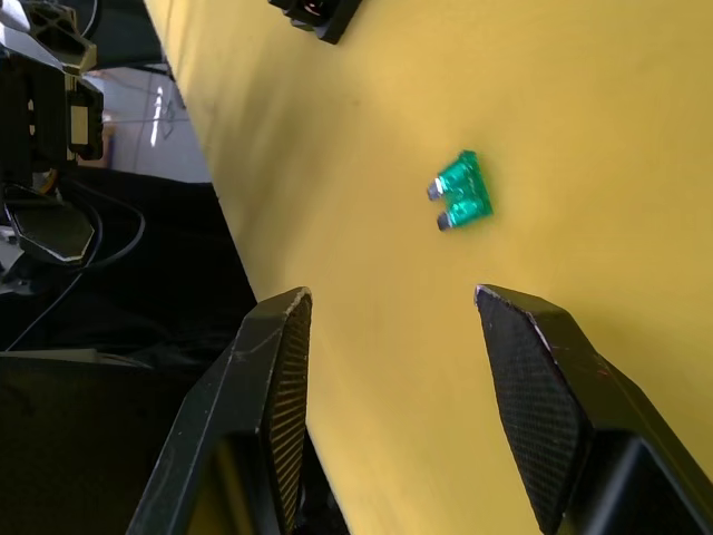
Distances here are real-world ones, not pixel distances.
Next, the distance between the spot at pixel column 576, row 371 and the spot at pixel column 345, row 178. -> ~12.4 centimetres
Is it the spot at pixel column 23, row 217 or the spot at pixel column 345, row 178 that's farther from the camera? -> The spot at pixel column 23, row 217.
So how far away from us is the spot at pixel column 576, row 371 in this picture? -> That's 6.4 centimetres.
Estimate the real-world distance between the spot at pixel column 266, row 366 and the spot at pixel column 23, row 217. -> approx 20.4 centimetres
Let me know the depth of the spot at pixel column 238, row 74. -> Estimated at 25.4 centimetres.
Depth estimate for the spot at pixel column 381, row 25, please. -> I'd say 15.3 centimetres.
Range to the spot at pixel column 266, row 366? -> Close to 6.6 centimetres.
